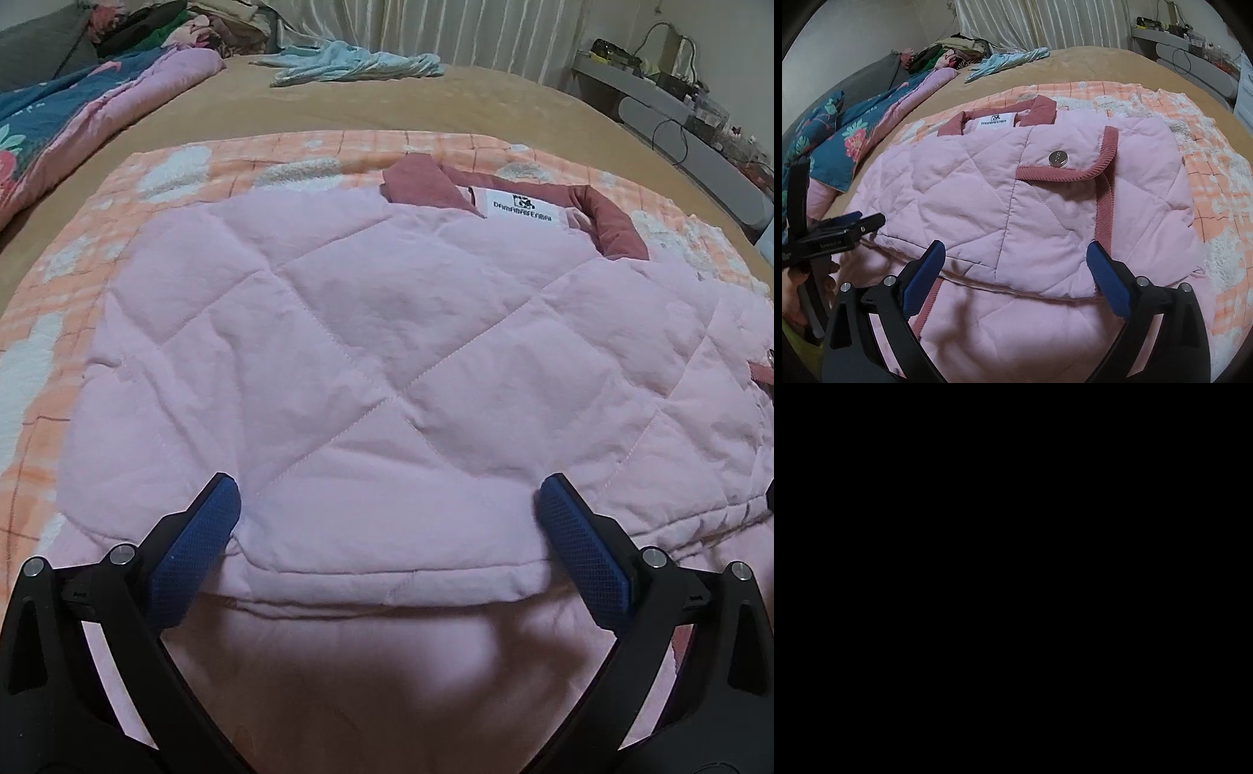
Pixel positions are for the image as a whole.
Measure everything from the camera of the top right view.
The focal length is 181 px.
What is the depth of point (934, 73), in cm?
101.4
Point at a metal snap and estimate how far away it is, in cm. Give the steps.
Position in the image: (1058, 158)
Edge pixels: (1049, 163), (1067, 154)
Span in the image = sqrt((1067 - 1049)^2 + (163 - 154)^2) = 20 px
Real span ≈ 1.5 cm
Distance = focal length * real span / span in the image = 181 * 1.5 / 20 = 13.6 cm
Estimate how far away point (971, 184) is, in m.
0.147
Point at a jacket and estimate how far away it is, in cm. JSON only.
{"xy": [987, 191], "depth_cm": 14.0}
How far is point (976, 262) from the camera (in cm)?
11.8
